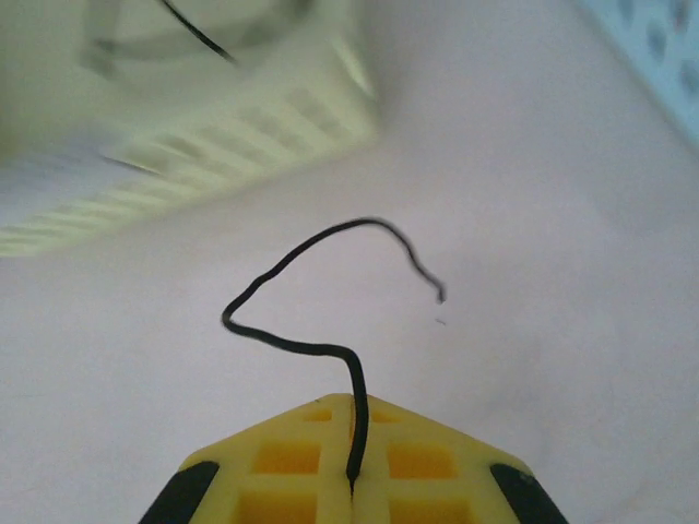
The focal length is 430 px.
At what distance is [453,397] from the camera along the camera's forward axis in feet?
0.52

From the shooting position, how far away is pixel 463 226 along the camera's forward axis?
158 millimetres

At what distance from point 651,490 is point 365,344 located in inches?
4.15

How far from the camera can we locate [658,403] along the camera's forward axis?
0.14m

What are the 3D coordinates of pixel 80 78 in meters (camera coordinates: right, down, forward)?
(-0.131, -0.090, 0.208)

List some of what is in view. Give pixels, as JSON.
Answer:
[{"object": "black cable", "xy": [286, 344]}]

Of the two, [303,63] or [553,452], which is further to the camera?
[553,452]

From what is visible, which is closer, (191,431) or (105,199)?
(105,199)

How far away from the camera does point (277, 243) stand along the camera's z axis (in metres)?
0.18

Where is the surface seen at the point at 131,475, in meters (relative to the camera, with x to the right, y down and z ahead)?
(-0.099, 0.098, 0.195)

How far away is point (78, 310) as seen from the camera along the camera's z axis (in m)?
0.21

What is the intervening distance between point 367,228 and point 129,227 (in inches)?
4.51

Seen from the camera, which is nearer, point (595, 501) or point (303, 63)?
point (303, 63)

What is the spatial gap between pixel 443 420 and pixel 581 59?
0.14 m

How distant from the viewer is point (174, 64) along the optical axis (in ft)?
0.63

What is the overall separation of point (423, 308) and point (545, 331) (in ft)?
0.14

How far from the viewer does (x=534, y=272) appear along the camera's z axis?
0.496 feet

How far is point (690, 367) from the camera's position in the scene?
0.14 m
